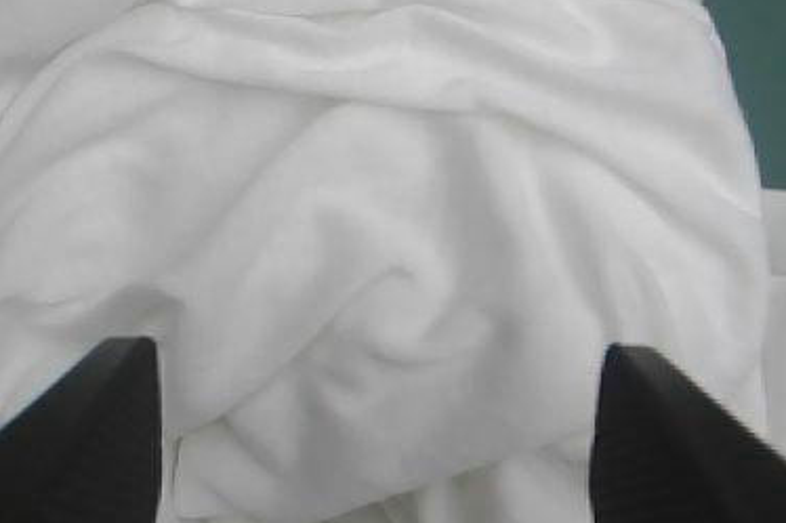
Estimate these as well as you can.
Reaching the wrinkled T-shirt at <368, 148> means the fingers travel 0.001 m left, 0.002 m up and 0.083 m forward.
